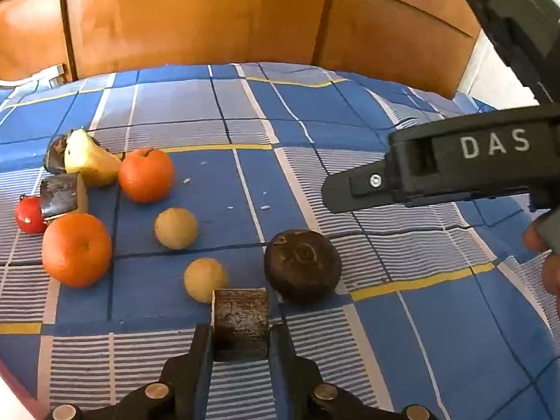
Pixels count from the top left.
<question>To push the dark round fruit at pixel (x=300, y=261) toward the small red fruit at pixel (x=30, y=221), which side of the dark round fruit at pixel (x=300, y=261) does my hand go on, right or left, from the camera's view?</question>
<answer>Right</answer>
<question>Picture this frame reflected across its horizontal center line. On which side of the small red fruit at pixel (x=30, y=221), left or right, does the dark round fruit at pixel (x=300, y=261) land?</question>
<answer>Right</answer>
